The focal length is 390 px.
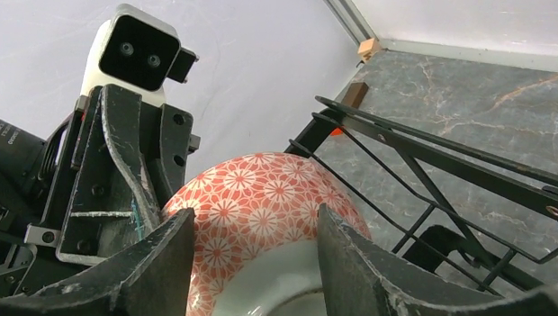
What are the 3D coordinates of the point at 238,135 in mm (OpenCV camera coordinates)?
(-78, -42, 738)

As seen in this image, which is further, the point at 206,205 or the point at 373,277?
the point at 206,205

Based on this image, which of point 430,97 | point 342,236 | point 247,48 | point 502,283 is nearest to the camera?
point 342,236

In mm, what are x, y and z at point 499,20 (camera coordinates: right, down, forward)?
(274, -171, 501)

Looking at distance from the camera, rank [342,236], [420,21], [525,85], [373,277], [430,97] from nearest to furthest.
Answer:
[373,277]
[342,236]
[525,85]
[430,97]
[420,21]

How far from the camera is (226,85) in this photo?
2.285 ft

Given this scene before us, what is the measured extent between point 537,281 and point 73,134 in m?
0.365

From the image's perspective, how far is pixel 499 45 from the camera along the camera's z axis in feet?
1.747

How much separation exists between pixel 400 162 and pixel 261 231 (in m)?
0.415

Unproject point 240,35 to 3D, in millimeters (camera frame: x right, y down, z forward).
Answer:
(-67, -211, 678)

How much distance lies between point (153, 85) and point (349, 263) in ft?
0.657

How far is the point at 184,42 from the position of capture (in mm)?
642

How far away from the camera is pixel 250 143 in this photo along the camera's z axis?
2.475ft

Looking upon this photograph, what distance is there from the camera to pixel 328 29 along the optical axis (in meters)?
0.743

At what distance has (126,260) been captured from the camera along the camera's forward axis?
3.54 inches

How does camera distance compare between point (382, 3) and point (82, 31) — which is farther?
point (382, 3)

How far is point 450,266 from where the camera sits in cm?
39.5

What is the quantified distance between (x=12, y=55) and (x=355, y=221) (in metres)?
0.590

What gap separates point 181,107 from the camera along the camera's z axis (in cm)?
67.4

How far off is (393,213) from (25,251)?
38.6 cm

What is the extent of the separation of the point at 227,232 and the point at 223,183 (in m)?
0.022

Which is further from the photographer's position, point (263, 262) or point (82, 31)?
point (82, 31)

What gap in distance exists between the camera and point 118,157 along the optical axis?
0.188m
